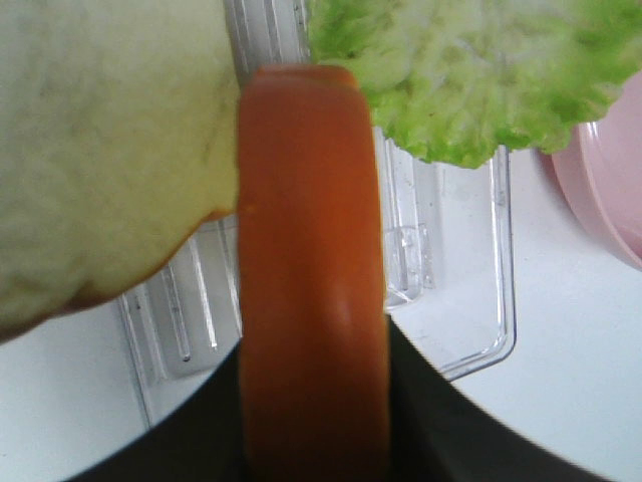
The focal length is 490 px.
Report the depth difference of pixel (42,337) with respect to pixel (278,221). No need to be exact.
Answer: 10 cm behind.
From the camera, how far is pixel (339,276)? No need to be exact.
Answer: Somewhere near 7 cm.
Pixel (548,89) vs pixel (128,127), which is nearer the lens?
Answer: The nearer one is pixel (128,127).
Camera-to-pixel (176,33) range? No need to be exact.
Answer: Around 12 cm.
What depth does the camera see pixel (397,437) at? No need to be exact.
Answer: 8 cm or so.
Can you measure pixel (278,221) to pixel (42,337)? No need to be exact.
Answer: Roughly 14 cm in a straight line.
